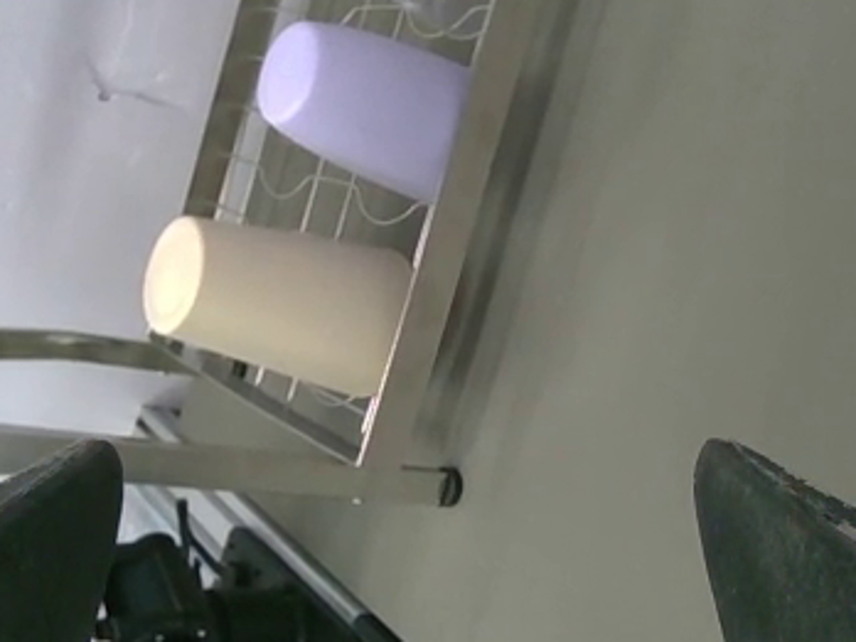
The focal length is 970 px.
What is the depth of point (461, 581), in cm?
54.6
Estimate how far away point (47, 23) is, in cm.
73.6
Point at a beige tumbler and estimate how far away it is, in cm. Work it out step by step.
Location: (308, 306)
Endpoints: (150, 258), (395, 330)
Size in pixels = sqrt((395 - 150)**2 + (330 - 258)**2) = 255 px
Physical size ~ 13.0 cm
Distance from the camera = focal length * physical size / size in pixels = 970 * 13.0 / 255 = 49.5 cm
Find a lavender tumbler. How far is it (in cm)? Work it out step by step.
Location: (367, 102)
Endpoints: (261, 71), (455, 136)
Size in pixels = sqrt((455 - 261)**2 + (136 - 71)**2) = 205 px
Physical size ~ 10.2 cm
Distance from the camera = focal length * physical size / size in pixels = 970 * 10.2 / 205 = 48.3 cm
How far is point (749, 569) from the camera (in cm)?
12.5
